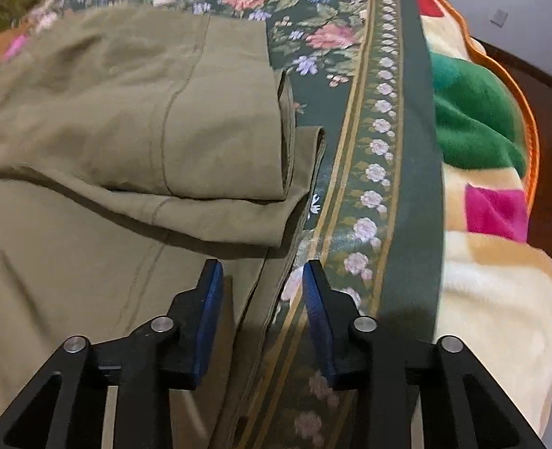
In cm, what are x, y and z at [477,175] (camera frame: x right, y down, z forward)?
(13.2, -2.8, 15.8)

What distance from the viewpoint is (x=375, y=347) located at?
7.2cm

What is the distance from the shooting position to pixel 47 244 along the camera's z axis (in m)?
0.129

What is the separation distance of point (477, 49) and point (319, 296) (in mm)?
305

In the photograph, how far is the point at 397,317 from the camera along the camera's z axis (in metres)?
0.111

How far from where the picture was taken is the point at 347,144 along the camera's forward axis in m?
0.163

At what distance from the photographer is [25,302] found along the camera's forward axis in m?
0.108

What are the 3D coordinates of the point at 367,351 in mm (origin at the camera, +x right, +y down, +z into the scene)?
(25, 35, 73)

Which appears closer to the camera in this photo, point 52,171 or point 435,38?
point 52,171

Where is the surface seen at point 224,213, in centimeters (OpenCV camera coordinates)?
(-2.4, -0.5, 13.7)

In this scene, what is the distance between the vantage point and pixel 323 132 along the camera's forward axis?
0.557 feet

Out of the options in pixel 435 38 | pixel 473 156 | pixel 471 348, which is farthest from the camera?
pixel 435 38

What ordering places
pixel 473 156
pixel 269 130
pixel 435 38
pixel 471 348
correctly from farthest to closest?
pixel 435 38, pixel 473 156, pixel 269 130, pixel 471 348

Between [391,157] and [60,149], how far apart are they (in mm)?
200

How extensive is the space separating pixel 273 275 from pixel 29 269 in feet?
0.433

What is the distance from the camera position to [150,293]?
5.11 inches

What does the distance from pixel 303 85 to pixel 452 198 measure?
5.15 inches

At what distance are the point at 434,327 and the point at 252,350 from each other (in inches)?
3.06

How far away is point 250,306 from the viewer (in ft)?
0.414

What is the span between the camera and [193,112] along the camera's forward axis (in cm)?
13.8

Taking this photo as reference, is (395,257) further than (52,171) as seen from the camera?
No

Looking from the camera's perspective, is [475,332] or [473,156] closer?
[475,332]

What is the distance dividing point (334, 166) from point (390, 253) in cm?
5.9
